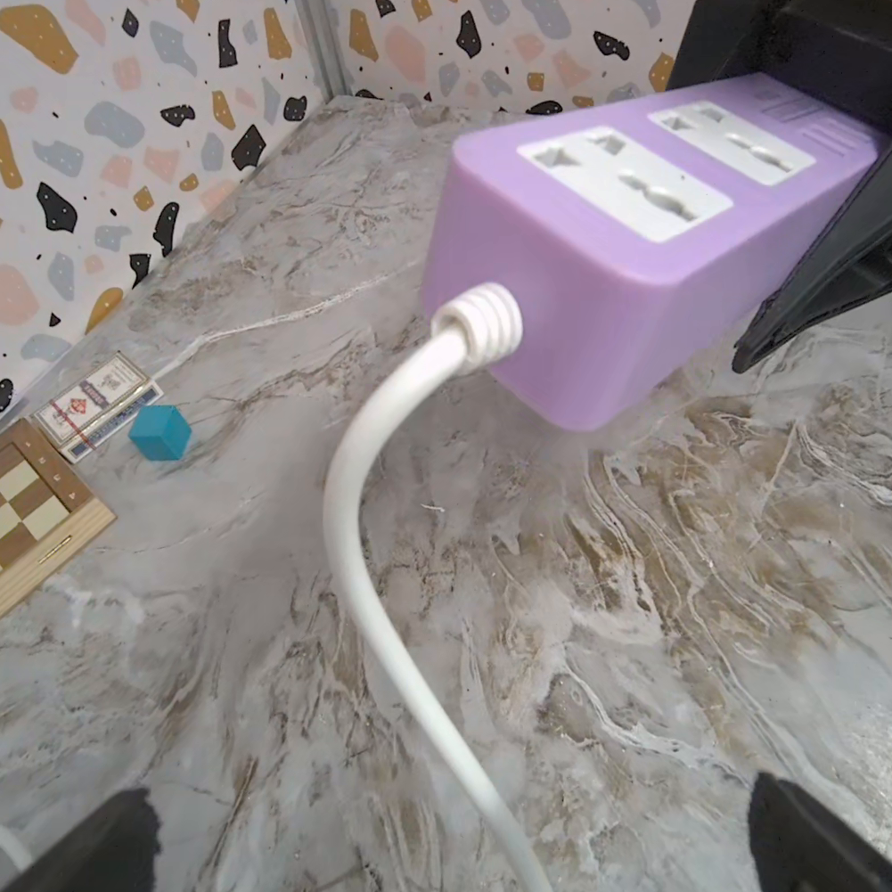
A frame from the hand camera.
For the fingers to line up with the plug @ <646, 212>, the hand should shift 1.4 inches to the right.
Aiming the end effector at the plug @ <646, 212> requires, in the camera image, a move up.
Only counting the approach direction, the plug @ <646, 212> is forward of the fingertip plane by 2.2 inches.
